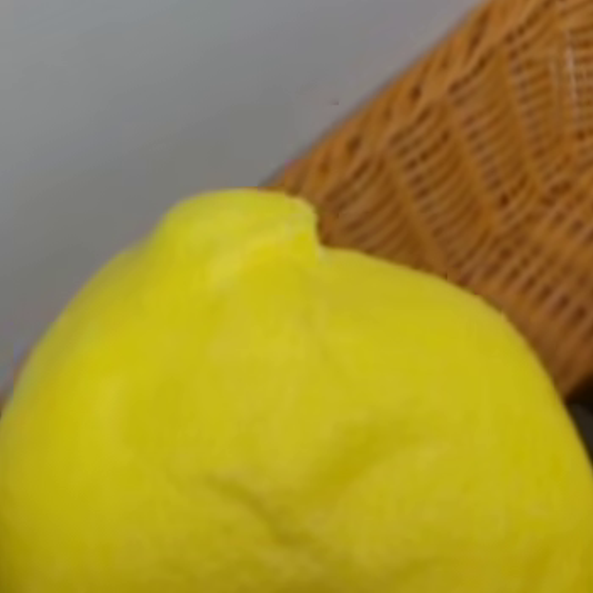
To bring the tool in line with the orange basket located at x=559, y=161, nudge it right.
The distance separating the gripped yellow lemon located at x=258, y=410 from the fingertips is 0.048 m.
The axial distance from the jaws to the orange basket located at x=559, y=161 is 0.177 m.
